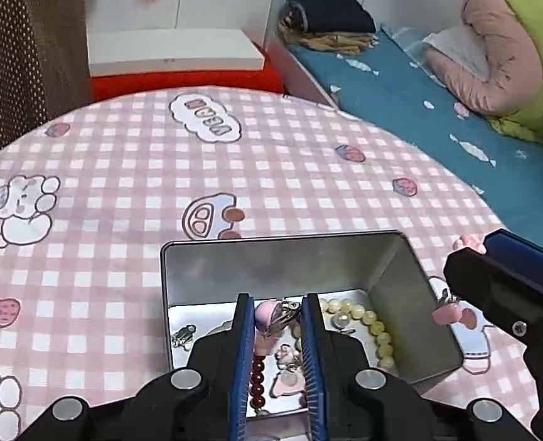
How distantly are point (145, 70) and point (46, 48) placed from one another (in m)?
0.535

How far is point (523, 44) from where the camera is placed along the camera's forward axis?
1052 millimetres

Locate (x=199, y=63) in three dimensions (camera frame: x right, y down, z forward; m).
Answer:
(-0.241, -0.520, 1.188)

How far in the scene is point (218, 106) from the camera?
1.337 feet

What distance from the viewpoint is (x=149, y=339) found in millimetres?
221

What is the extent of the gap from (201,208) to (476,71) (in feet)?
4.451

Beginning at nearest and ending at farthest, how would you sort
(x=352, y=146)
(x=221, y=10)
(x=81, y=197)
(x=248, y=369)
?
(x=248, y=369)
(x=81, y=197)
(x=352, y=146)
(x=221, y=10)

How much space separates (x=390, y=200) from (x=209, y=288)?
207 mm

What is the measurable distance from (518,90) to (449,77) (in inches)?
11.54

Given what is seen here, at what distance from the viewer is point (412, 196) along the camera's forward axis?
36.7cm

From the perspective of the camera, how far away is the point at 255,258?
0.700 ft

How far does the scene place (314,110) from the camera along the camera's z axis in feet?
1.442

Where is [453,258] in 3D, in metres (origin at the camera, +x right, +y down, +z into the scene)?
(0.065, 0.014, 0.128)

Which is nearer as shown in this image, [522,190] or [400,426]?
[400,426]

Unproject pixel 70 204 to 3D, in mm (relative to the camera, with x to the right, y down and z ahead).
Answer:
(-161, -12, 279)

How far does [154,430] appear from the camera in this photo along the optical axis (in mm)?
63

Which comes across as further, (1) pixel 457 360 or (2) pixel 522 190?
(2) pixel 522 190

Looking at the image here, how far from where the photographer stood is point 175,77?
3.819 ft

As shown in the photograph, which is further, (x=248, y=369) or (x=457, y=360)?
(x=457, y=360)

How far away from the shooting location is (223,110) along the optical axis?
405mm

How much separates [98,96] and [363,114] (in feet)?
2.709

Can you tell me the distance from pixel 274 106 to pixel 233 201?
0.164m

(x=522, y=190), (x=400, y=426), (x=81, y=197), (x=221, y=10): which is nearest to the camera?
(x=400, y=426)
